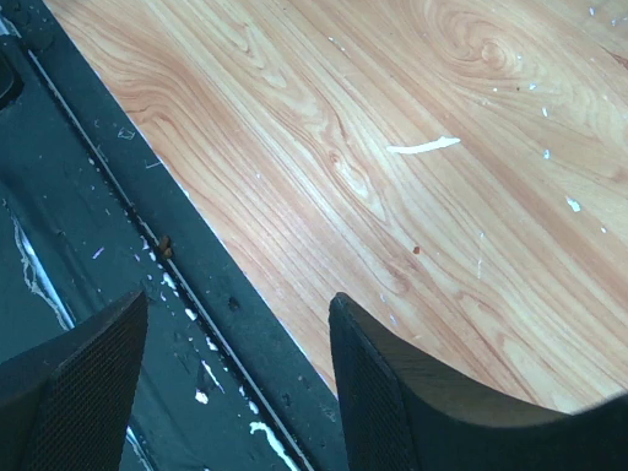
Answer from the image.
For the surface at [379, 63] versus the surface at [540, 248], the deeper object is the surface at [379, 63].
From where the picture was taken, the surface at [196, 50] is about 31.3 cm away.
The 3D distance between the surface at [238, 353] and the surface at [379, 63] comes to 16.8 cm.
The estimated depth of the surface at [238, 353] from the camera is 26.6 cm.
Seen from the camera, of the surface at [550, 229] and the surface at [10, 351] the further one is the surface at [10, 351].
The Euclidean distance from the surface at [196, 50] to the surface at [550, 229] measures 21.7 cm.
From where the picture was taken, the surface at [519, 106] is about 26.0 cm away.
